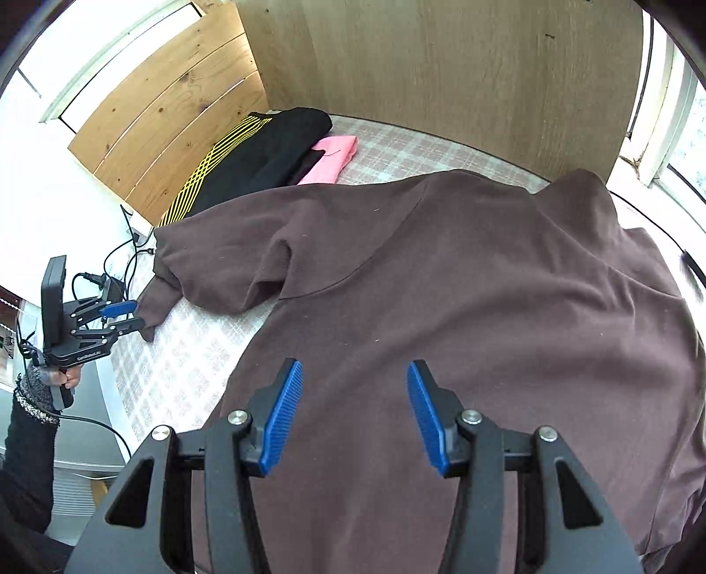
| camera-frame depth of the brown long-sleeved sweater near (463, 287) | 18.7 cm. |
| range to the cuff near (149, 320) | 29.9 cm. |
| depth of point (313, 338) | 21.2 cm. |
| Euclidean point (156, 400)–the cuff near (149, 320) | 11.1 cm. |
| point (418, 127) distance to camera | 28.8 cm. |
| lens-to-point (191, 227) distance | 25.4 cm. |
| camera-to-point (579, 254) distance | 17.1 cm. |
